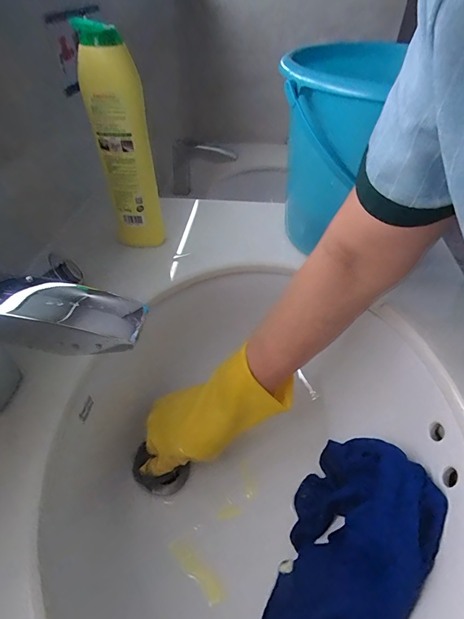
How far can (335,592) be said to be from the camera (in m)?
0.321

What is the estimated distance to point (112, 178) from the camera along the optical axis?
0.444 m

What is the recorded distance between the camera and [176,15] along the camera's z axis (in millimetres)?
890

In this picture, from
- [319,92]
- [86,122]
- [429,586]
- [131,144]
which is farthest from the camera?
[86,122]

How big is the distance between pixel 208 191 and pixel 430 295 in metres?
0.836

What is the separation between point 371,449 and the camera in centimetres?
37.0

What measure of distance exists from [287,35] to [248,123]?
0.859ft

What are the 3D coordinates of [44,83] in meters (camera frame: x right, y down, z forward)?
(-0.229, -0.275, 0.429)

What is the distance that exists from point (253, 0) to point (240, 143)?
0.374 m

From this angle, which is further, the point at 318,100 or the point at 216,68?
the point at 216,68

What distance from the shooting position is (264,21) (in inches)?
40.79

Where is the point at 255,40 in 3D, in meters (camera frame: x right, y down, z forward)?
(0.073, -0.820, 1.074)

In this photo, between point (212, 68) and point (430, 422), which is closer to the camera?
point (430, 422)

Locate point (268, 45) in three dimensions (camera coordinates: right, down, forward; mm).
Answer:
(115, -832, 1111)

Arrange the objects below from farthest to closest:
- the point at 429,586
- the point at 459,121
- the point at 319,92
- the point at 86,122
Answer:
1. the point at 86,122
2. the point at 319,92
3. the point at 429,586
4. the point at 459,121

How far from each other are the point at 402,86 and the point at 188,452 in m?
0.392

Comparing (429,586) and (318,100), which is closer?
(429,586)

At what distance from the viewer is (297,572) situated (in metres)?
0.356

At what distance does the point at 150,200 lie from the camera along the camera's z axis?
0.471 metres

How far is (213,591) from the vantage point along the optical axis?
36.5 centimetres

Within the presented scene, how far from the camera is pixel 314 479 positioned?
0.419 m

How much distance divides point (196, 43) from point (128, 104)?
2.545ft

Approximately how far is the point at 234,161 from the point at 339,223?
95.8 centimetres
